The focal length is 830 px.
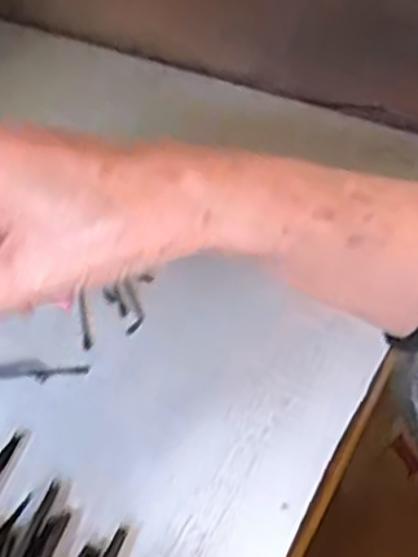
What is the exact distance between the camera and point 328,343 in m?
0.385

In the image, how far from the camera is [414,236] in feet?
1.016

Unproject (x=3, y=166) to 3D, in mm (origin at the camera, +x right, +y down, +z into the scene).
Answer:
(-72, -39, 290)

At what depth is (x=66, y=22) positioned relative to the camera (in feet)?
1.991

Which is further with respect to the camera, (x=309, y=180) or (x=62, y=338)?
(x=62, y=338)

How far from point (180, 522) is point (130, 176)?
0.129 m

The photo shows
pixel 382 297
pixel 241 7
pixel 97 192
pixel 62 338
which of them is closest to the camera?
pixel 97 192

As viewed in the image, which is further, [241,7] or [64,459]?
[241,7]

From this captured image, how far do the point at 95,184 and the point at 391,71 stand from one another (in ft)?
1.016

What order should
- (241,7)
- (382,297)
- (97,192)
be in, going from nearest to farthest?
(97,192) < (382,297) < (241,7)

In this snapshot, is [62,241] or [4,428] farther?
[4,428]

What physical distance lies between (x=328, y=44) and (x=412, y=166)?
9.4cm

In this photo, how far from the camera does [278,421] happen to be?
349mm

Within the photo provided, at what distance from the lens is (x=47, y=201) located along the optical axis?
288mm

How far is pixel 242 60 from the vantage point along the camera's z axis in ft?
1.870

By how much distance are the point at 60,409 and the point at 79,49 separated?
32.9 centimetres

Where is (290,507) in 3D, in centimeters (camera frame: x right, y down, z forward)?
(3.2, 8.9, 31.6)

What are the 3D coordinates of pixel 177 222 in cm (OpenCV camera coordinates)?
(-1.1, -1.9, 28.8)

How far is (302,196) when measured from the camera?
0.986 ft

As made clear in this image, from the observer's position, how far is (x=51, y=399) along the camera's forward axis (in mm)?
347

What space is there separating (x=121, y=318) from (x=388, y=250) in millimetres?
138

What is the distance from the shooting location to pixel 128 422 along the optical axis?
0.340 m

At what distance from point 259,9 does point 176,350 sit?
263mm
